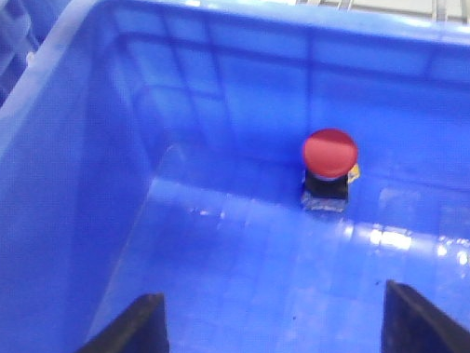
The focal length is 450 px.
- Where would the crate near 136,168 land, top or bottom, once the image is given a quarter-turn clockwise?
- top
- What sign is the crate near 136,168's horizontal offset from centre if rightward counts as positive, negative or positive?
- negative
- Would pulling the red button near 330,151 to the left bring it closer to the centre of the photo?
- yes
